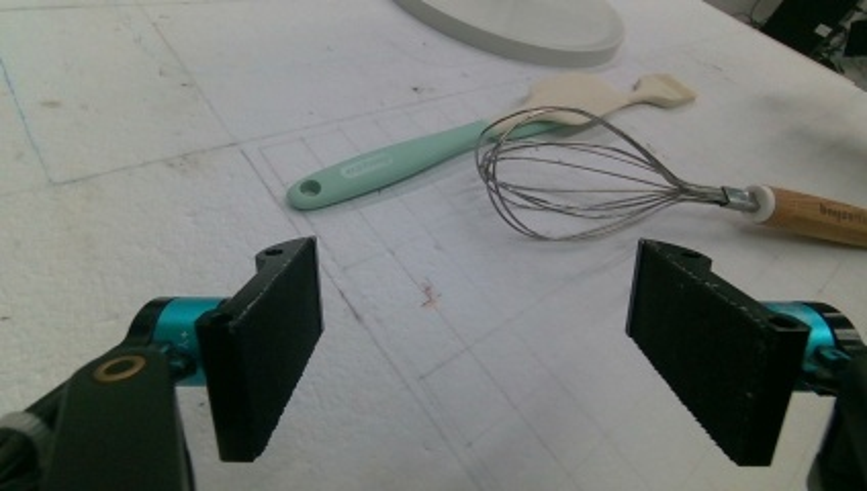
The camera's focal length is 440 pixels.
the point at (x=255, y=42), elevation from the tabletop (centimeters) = 0.0
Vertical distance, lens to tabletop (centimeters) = 12.8
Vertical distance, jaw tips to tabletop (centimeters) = 4.4
